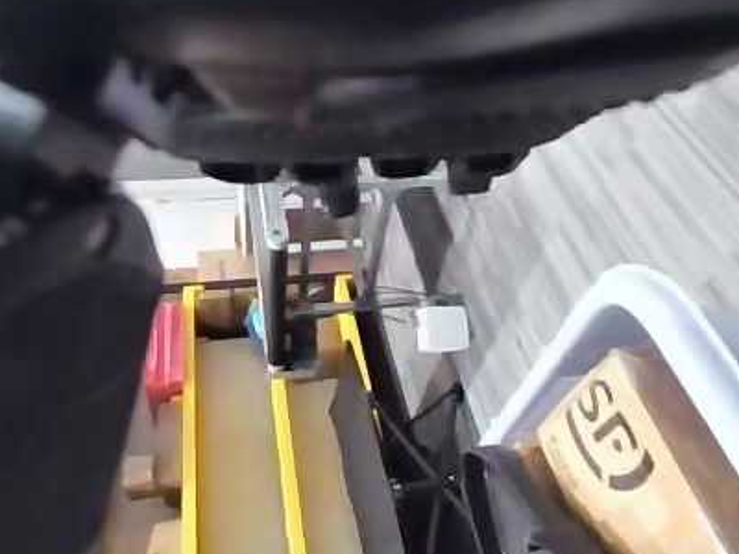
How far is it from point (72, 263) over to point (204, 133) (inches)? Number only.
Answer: 0.8
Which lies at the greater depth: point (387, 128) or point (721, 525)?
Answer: point (721, 525)
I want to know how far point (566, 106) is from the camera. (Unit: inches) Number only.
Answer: 2.5
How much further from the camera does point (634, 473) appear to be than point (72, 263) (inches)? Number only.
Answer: 12.1
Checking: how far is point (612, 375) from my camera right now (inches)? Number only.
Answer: 15.1
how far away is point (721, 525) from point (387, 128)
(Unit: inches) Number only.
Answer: 14.2
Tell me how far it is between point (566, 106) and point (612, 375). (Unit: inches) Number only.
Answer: 14.0
